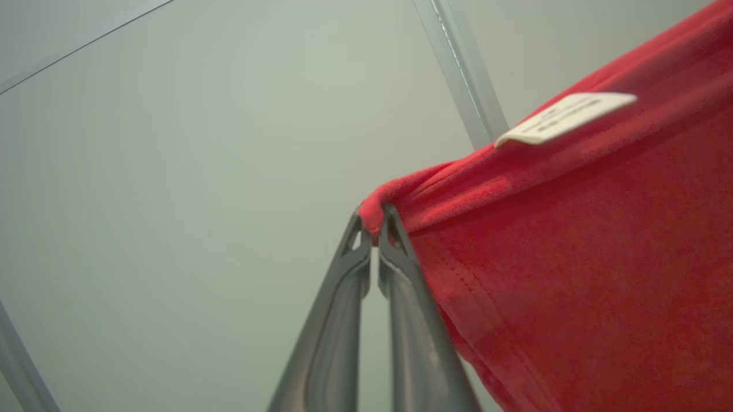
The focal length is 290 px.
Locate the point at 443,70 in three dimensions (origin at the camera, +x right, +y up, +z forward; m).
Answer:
(0.122, 0.214, 0.436)

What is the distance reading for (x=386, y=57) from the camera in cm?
42.9

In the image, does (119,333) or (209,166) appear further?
(119,333)

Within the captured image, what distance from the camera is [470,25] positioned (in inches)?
16.85

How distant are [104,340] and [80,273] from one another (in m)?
0.123

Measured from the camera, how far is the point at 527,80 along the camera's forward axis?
433 millimetres

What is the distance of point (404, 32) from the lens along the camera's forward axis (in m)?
0.428

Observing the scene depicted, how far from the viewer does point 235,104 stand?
410 mm

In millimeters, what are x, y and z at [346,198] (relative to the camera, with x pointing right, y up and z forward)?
(-28, 13, 432)

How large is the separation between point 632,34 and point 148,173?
788mm

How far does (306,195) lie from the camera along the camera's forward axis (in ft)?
1.398

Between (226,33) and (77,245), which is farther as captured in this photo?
(77,245)

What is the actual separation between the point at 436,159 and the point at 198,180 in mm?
363

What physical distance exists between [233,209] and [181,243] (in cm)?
10.2

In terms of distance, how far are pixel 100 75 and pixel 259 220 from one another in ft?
1.068

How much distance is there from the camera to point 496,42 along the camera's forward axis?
16.85 inches

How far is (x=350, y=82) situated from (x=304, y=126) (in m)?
0.099

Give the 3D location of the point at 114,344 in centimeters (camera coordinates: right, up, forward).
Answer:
(-42.9, -23.8, 47.0)

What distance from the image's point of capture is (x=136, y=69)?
1.311 ft

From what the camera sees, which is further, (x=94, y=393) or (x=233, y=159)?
(x=94, y=393)

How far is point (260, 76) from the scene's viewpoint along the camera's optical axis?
40.9 centimetres
